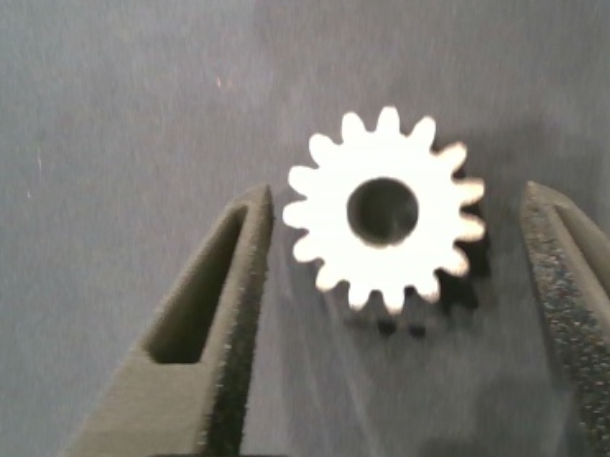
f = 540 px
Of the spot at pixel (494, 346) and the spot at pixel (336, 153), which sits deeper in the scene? the spot at pixel (494, 346)
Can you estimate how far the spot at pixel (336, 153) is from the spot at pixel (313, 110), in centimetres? 3 cm
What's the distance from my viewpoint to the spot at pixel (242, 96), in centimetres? 14 cm
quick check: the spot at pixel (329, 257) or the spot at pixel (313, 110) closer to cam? the spot at pixel (329, 257)
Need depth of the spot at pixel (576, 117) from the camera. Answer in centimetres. 12 cm
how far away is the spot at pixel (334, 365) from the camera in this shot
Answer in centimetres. 14 cm
